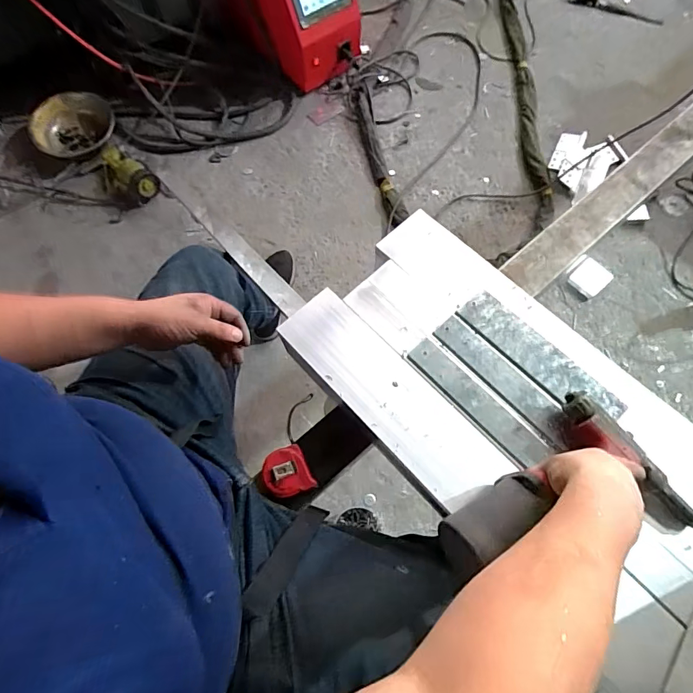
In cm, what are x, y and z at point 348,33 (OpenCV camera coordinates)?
(0.6, -106.3, 146.5)

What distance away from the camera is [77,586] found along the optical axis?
23.1cm

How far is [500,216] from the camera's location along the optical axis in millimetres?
1340

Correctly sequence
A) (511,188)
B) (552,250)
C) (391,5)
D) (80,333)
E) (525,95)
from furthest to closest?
(391,5)
(525,95)
(511,188)
(552,250)
(80,333)

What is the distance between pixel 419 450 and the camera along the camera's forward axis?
55.2 centimetres

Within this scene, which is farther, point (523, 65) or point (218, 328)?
point (523, 65)

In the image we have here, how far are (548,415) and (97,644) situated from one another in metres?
0.521

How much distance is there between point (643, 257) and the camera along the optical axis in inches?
50.17

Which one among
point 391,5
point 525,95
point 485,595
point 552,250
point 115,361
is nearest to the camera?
point 485,595

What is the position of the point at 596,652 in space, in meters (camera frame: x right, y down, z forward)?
(0.155, 0.190, 0.268)

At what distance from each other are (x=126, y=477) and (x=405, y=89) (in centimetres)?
165.0

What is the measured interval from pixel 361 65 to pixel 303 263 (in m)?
0.798

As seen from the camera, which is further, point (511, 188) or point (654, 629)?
point (511, 188)

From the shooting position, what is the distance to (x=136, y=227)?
1366 mm

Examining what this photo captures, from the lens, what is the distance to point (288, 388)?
3.815ft

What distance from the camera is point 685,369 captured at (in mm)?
1141

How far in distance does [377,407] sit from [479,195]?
40.82 inches

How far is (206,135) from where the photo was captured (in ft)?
4.686

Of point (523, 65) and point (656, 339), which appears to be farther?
point (523, 65)

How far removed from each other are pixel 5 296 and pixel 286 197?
1036 millimetres

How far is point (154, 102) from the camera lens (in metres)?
1.429

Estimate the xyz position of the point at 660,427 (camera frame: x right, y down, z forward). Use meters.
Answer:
(0.408, 0.106, 0.561)

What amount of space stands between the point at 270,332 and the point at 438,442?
2.273 feet
